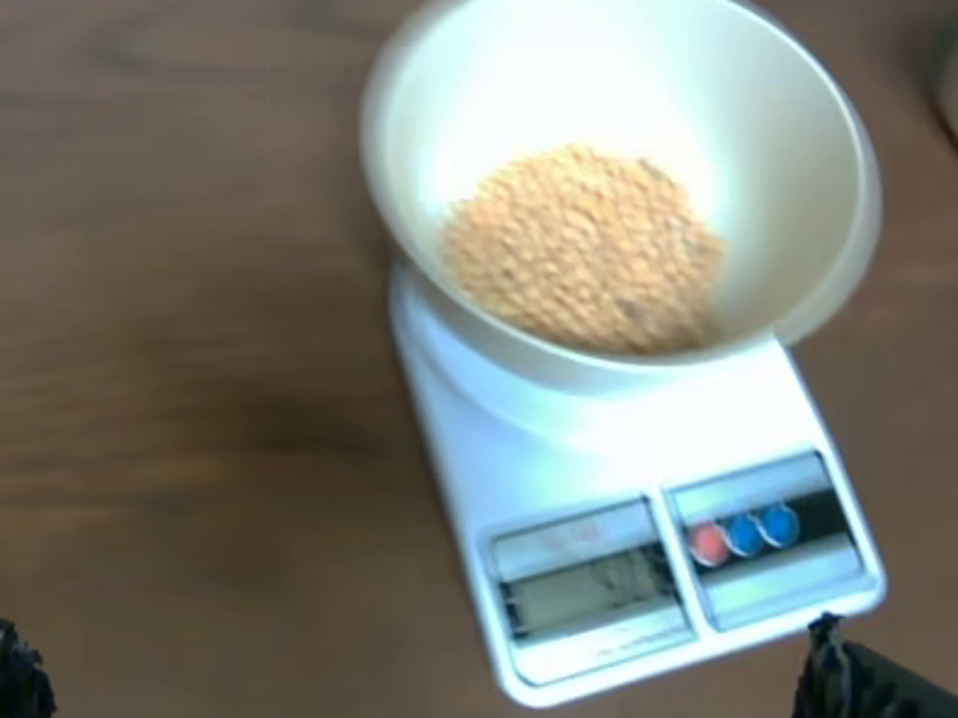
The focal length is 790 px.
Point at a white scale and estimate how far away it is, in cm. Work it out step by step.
Pixel: (600, 486)
Endpoints: (444, 495), (804, 387)
Apparent size = √((804 − 444)² + (495 − 387)²) = 376 px
Actual size ≈ 15.4 cm
Depth = focal length × actual size ÷ apparent size = 790 × 15.4 ÷ 376 = 32.4 cm
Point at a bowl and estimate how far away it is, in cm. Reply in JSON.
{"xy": [631, 64], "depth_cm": 31.4}
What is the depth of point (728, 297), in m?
0.299
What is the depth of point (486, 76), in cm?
31.4
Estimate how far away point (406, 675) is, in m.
0.293
